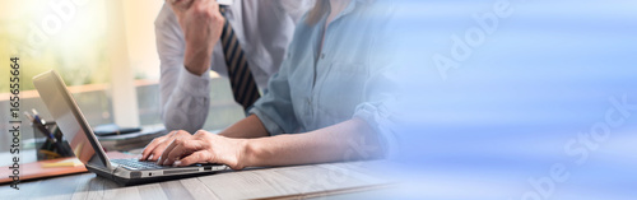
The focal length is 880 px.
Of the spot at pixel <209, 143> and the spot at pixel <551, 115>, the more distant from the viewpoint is the spot at pixel <209, 143>.
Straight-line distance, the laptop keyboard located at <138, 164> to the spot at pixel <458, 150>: 0.54 meters.
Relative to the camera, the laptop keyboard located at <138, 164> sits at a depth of 1.48 meters.
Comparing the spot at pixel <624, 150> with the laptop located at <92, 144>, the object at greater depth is the laptop located at <92, 144>.
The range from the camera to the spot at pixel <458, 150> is 1.31 meters.
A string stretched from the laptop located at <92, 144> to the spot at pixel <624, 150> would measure 0.81 meters.
